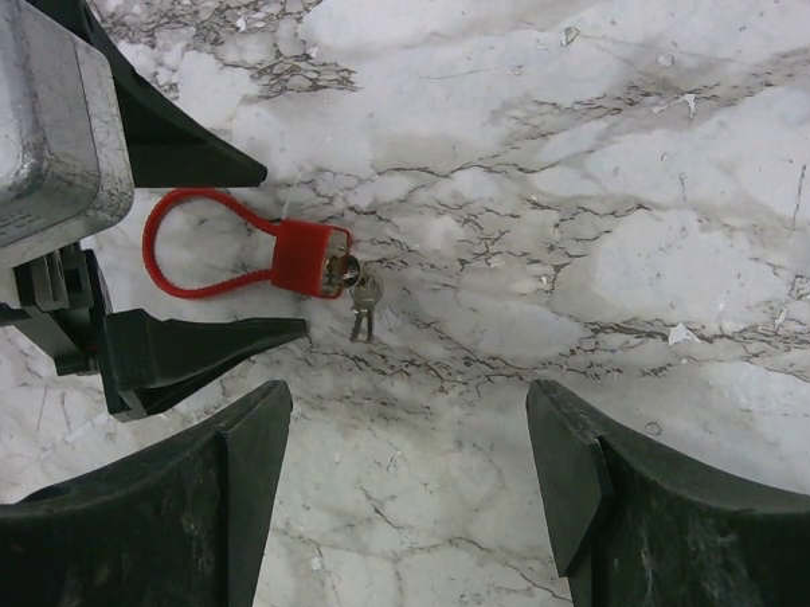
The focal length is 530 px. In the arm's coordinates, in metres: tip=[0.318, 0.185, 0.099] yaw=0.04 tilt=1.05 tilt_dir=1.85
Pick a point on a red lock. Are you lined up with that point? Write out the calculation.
Red lock: pixel (312, 251)
Going straight down, the gripper lands at: (490, 389)
Offset right in the picture ≈ -0.076 m
Offset up in the picture ≈ 0.063 m
Picture right, in the arm's axes = (cos(yaw), sin(yaw)) = (cos(0.04), sin(0.04)) = (0.999, 0.040)
Picture up, in the arm's axes = (-sin(yaw), cos(yaw)) = (-0.040, 0.999)
Move = offset right * picture right + offset up * picture up = -0.076 * (0.999, 0.040) + 0.063 * (-0.040, 0.999) = (-0.078, 0.060) m
Goal = tip + move = (0.318, 0.185) + (-0.078, 0.060) = (0.240, 0.245) m
Length of the move = sqrt((-0.078)^2 + 0.060^2) = 0.098 m
Lined up (within 0.02 m)? 0.098 >= 0.02, so no
